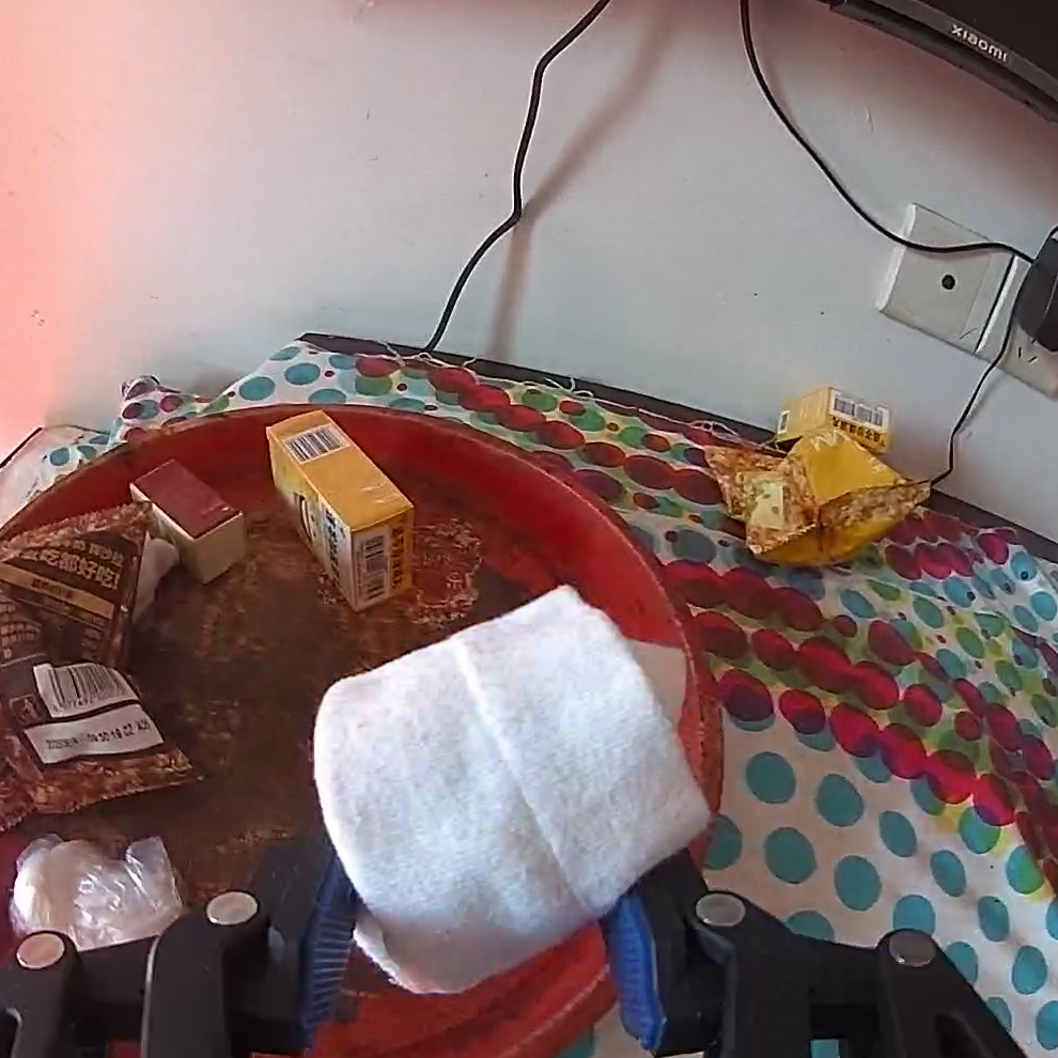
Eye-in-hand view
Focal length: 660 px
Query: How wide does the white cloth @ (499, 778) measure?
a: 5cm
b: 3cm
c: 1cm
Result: a: 5cm
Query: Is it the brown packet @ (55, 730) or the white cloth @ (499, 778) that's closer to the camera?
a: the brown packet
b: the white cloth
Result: b: the white cloth
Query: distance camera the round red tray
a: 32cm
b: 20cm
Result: a: 32cm
